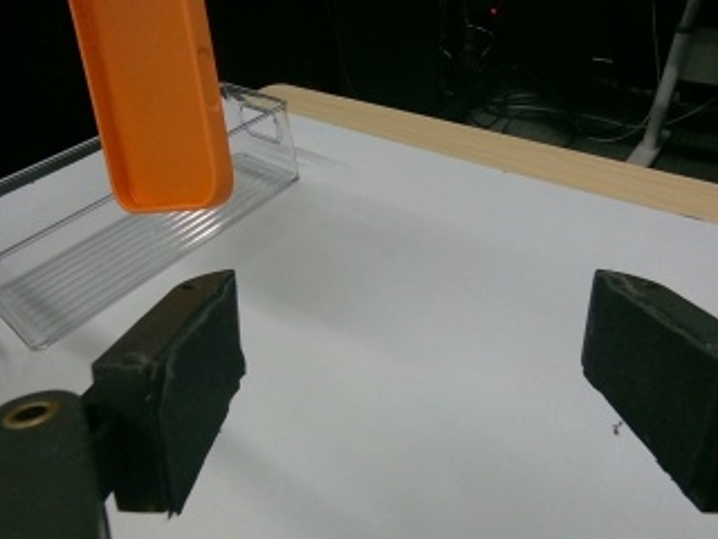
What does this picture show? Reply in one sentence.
Two dark gripper fingers reach over a white surface with a wooden edge, with a clear plastic bin and an orange tray-like object at the left.
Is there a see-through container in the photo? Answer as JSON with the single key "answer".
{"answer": "yes"}
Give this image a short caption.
Gripper above a white tabletop
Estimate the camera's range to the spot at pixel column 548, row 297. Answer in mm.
308 mm
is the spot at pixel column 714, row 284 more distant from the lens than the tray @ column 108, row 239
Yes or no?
No
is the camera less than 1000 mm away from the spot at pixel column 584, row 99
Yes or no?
No
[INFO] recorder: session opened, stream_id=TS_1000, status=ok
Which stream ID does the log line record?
The log line records the stream ID TS_1000.
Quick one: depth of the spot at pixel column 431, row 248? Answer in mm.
358 mm
